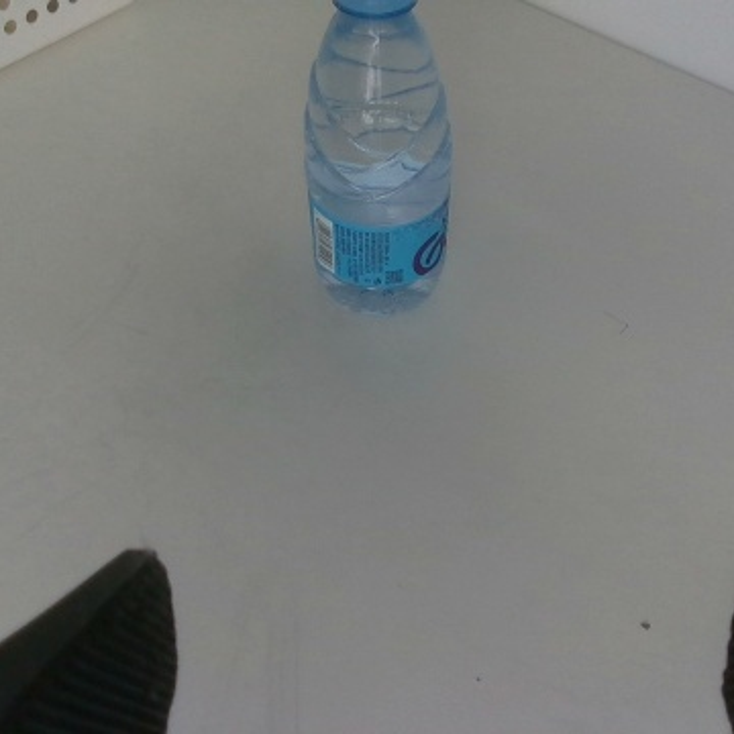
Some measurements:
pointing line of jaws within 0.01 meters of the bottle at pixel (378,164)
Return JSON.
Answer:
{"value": false}
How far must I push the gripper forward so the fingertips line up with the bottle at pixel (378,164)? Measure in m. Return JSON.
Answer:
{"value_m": 0.282}
